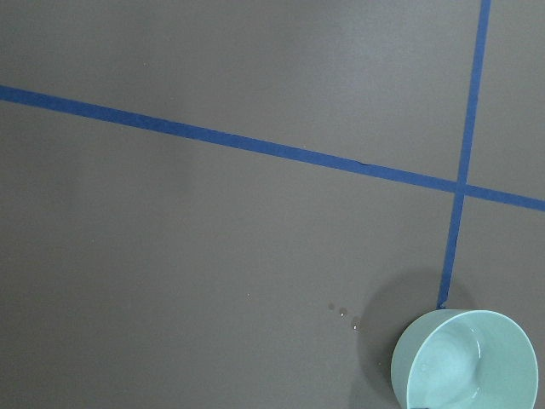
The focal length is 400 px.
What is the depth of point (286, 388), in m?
0.320
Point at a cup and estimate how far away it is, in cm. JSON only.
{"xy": [458, 358], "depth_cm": 34.7}
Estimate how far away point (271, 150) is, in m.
0.314
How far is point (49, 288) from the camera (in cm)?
28.4
